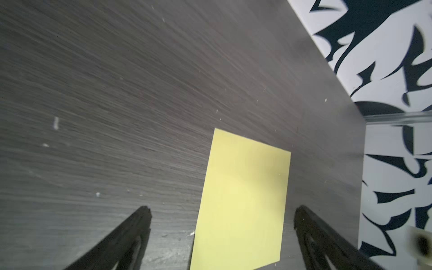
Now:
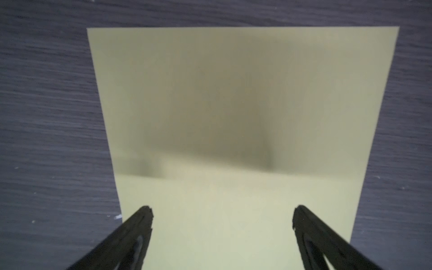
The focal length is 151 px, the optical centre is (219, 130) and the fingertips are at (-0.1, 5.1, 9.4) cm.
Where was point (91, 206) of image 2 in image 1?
[178, 226]
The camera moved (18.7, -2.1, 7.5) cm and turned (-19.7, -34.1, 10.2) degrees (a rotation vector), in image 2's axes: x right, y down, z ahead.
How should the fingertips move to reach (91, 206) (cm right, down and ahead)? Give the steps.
Same point in image 1: (178, 226)
Lens distortion: small
Without the rotation = (178, 226) rotated by (19.7, 34.1, -10.2) degrees = (283, 163)
Disparity in x = 283 − 91 = 192 px
Pixels from centre = 283 − 219 = 64 px
Depth = (focal length × move right − pixels from centre × move ahead) / disparity = (151 × 18.7 − 64 × 7.5) / 192 = (2823.7 − 480) / 192 = 2343.7 / 192 = 12.2 cm
Right of the camera ≈ -10.5 cm
Down from the camera ≈ 5.8 cm
Offset = (right, down, depth) − fingertips = (-10.5, 5.8, 12.2) − (-0.1, 5.1, 9.4) = (-10.4, 0.7, 2.8) cm
Would closing now pinch that exact spot? no
